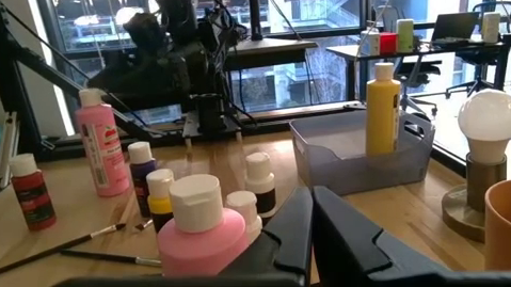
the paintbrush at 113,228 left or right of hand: left
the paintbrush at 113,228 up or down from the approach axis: down
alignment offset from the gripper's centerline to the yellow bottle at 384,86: 126 mm to the right, 42 mm down
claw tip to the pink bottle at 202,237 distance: 96 mm
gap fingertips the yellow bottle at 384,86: 402 mm
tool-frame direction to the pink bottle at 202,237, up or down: down
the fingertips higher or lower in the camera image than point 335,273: higher
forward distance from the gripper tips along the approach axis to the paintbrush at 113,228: 282 mm
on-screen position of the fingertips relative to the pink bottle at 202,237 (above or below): above
